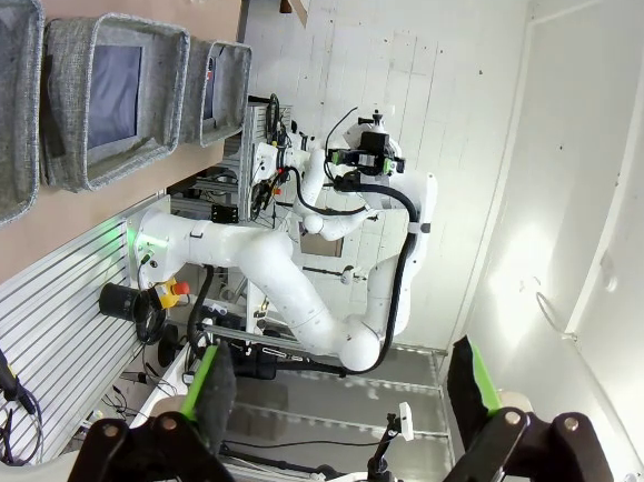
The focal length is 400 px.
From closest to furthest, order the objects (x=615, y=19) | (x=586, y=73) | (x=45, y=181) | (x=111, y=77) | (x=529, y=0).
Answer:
(x=45, y=181), (x=111, y=77), (x=615, y=19), (x=586, y=73), (x=529, y=0)

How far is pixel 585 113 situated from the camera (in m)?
2.205

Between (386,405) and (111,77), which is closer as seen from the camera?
(111,77)

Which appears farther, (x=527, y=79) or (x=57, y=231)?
(x=527, y=79)

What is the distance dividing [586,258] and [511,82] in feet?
7.102

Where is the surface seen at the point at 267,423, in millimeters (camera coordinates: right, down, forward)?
(-454, 1526, 3117)

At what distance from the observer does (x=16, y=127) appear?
1.035 ft

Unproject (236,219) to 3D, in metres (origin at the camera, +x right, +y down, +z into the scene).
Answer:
(-0.472, -0.121, 2.196)

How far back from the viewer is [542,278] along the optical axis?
99.86 inches

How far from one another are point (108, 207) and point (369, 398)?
3.349m

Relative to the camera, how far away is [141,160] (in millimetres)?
569

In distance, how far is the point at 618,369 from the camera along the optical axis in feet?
4.894

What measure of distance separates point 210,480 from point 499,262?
3.689m

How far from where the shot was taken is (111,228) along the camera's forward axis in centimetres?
85.5

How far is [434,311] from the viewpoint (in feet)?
13.507

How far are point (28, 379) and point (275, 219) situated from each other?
216.1 centimetres

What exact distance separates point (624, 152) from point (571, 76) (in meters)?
1.072

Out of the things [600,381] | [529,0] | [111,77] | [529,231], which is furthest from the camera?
[529,0]

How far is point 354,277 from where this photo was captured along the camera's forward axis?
359.7 centimetres

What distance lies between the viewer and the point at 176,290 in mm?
1104

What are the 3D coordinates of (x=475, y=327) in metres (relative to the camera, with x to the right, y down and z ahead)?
(1.479, 0.824, 3.639)

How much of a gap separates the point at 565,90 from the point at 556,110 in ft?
0.618

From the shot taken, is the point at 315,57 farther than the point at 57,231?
Yes
